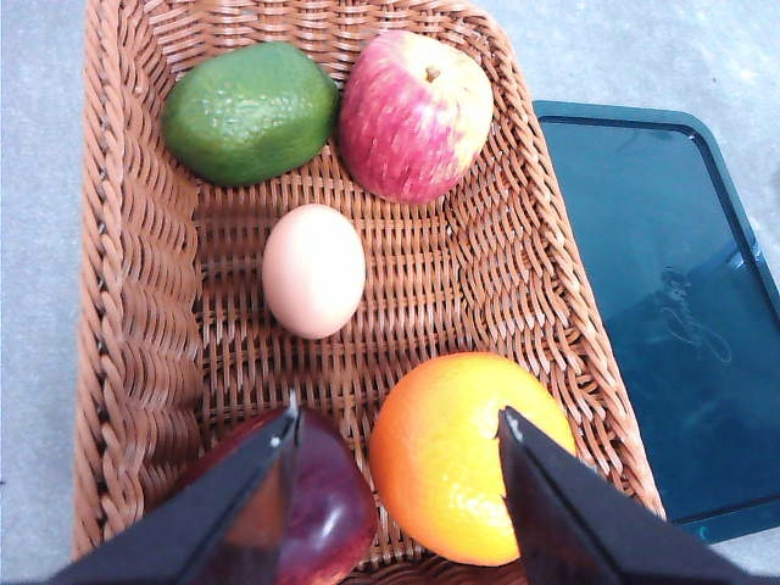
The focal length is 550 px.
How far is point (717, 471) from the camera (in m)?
0.300
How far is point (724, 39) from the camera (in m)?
0.477
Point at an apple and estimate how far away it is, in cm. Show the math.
Position in the image: (416, 116)
Edge pixels: (380, 195), (445, 43)
Apparent size = √((445 − 380)² + (195 − 43)²) = 165 px
True size ≈ 7.6 cm
Depth = focal length × true size ÷ apparent size = 550 × 7.6 ÷ 165 = 25.3 cm
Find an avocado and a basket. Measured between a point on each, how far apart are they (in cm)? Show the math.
Avocado: at (250, 115), depth ≈ 23.0 cm
Basket: at (185, 354), depth ≈ 22.4 cm
Offset across the image ≈ 10.1 cm
Depth offset = 23.0 − 22.4 = 0.6 cm
Distance = √(offset across the image² + depth offset²) = √(10.1² + 0.6²) = 10.1 cm
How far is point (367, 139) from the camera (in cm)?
24.8
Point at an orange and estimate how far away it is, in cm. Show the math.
Position in the image: (434, 444)
Edge pixels: (418, 540), (513, 362)
Apparent size = √((513 − 418)² + (540 − 362)²) = 202 px
True size ≈ 7.4 cm
Depth = focal length × true size ÷ apparent size = 550 × 7.4 ÷ 202 = 20.1 cm
